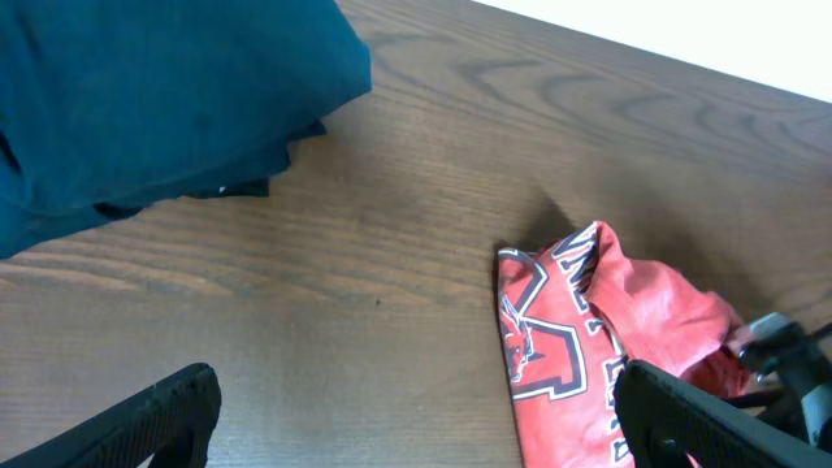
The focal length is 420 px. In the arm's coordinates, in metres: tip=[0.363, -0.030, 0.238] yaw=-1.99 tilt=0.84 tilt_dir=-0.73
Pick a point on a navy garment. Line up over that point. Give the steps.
Navy garment: pixel (163, 91)
Going straight down, the gripper lands at: (307, 379)
Offset right in the picture ≈ -0.106 m
Offset up in the picture ≈ 0.153 m
Picture right, in the arm's axes = (cos(yaw), sin(yaw)) = (cos(-1.99), sin(-1.99)) = (-0.407, -0.913)
Picture up, in the arm's axes = (-sin(yaw), cos(yaw)) = (0.913, -0.407)
Move = offset right * picture right + offset up * picture up = -0.106 * (-0.407, -0.913) + 0.153 * (0.913, -0.407) = (0.183, 0.035) m
Target = tip + move = (0.363, -0.030) + (0.183, 0.035) = (0.546, 0.005) m
Distance to move = sqrt(0.183^2 + 0.035^2) = 0.186 m
Lined up before the move (within 0.02 m)? 0.186 >= 0.02, so no
